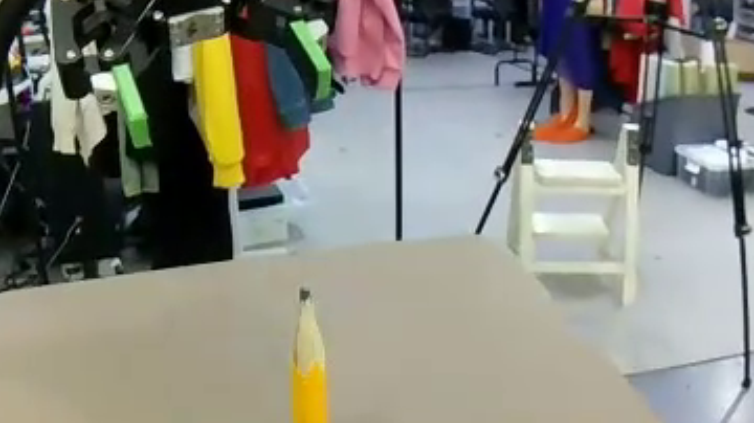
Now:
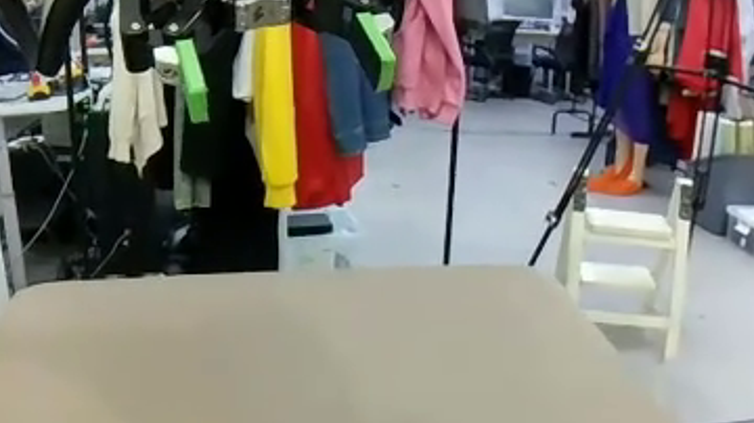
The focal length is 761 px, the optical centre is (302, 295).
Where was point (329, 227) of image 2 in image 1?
[280, 197]
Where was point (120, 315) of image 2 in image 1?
[79, 320]
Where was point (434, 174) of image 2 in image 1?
[381, 135]
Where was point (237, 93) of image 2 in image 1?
[178, 76]
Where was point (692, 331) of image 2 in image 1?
[648, 274]
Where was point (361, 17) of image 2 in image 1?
[294, 26]
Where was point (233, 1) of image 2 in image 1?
[166, 19]
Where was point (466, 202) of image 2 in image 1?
[414, 160]
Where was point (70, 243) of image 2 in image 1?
[22, 235]
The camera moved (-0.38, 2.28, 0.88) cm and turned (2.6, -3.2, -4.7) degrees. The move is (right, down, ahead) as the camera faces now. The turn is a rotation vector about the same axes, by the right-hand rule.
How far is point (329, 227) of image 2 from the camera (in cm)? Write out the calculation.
Same point in image 1: (280, 197)
Lens distortion: small
With the camera's turn undone = (280, 197) rotated by (-2.6, 3.2, 4.7) degrees = (329, 232)
Disparity in y = 232 - 227 = 5 px, too small to triangulate
Estimated depth: about 357.3 cm
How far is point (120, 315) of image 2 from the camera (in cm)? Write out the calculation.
Same point in image 1: (79, 320)
Lens distortion: small
With the camera's turn undone = (79, 320) rotated by (-2.6, 3.2, 4.7) degrees = (121, 338)
Disparity in y = 338 - 315 = 23 px
Pixels from centre = 338 - 295 = 43 px
Depth = (focal length * move down - pixels from centre * move ahead) / disparity = (761 * 2.28 - 43 * 0.88) / 23 = (1735.08 - 37.84) / 23 = 1697.24 / 23 = 73.8 cm
